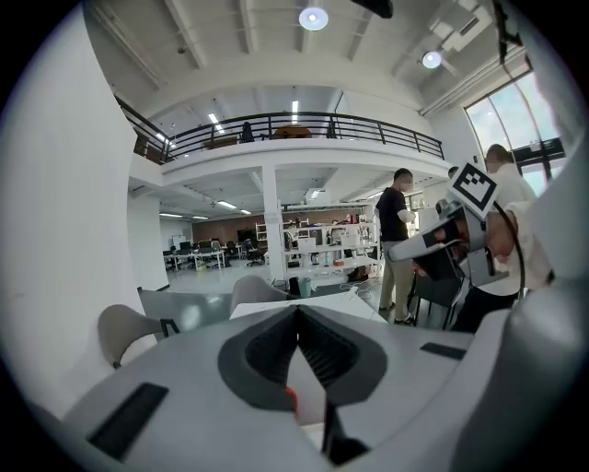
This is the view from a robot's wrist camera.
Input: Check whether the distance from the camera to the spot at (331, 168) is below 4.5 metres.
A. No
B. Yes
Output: B
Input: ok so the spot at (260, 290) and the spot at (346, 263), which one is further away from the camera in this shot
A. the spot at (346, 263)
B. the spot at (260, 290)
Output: A
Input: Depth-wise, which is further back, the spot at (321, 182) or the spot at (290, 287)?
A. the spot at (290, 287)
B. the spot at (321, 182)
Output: B
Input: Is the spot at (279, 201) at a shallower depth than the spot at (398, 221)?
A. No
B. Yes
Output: A
